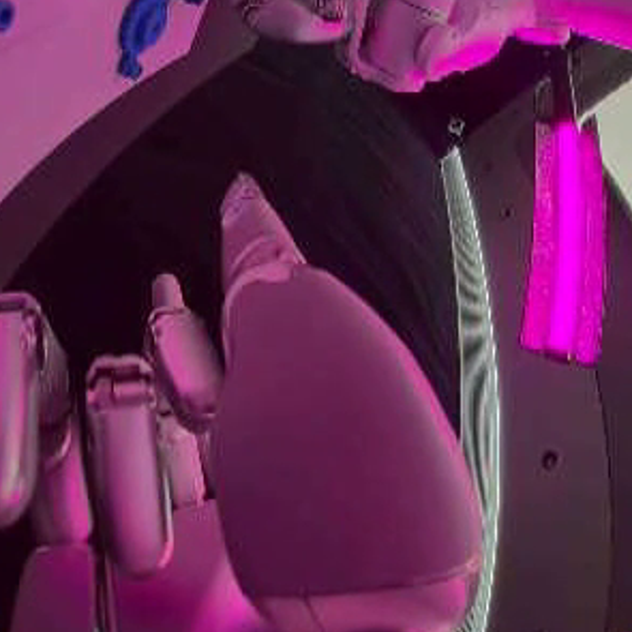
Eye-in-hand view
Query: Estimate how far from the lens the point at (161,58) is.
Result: about 10.5 in
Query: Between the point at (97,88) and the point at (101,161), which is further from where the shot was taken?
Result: the point at (101,161)
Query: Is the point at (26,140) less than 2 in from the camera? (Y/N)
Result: N
